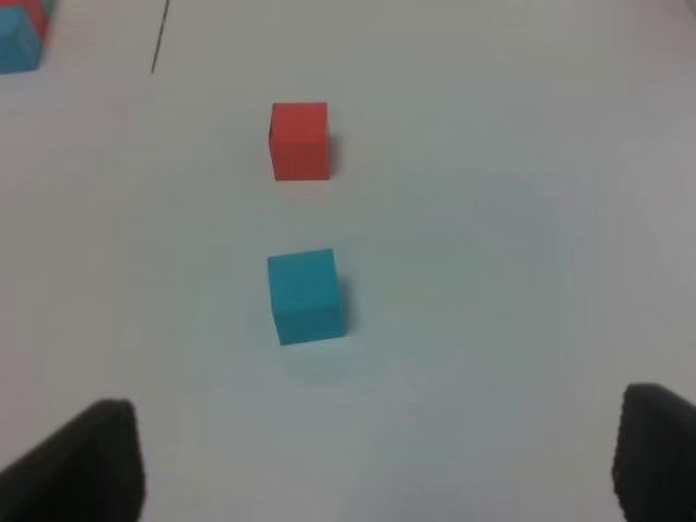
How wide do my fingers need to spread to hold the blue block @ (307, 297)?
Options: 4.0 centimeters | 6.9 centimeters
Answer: 4.0 centimeters
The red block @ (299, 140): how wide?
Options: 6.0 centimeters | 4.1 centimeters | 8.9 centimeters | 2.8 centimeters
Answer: 4.1 centimeters
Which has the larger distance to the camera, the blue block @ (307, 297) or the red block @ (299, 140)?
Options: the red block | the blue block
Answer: the red block
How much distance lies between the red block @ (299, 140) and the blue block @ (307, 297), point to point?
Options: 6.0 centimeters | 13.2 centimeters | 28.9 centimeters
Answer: 13.2 centimeters
